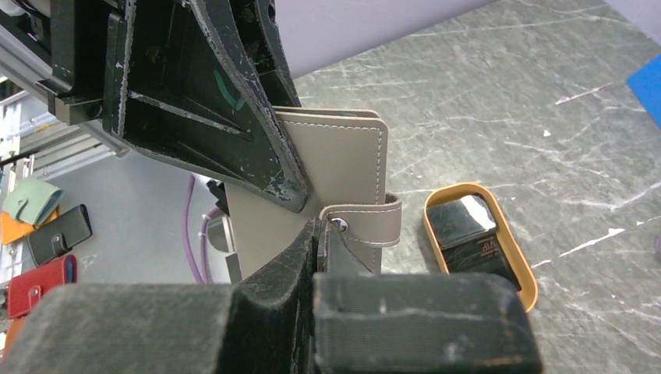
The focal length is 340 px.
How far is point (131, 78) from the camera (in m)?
0.12
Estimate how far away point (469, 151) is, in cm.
56.4
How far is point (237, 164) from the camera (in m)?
0.14
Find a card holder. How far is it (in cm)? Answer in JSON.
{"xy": [62, 233], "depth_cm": 60.8}
